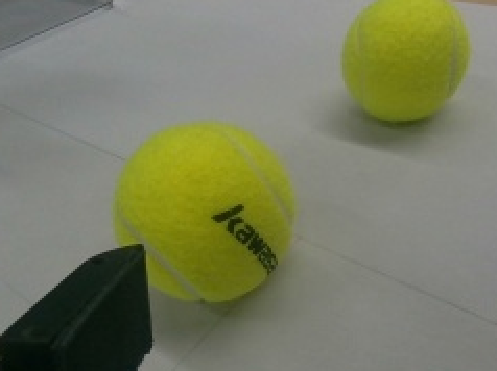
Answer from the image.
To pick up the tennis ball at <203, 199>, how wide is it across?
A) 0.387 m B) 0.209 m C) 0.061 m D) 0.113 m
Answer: C) 0.061 m
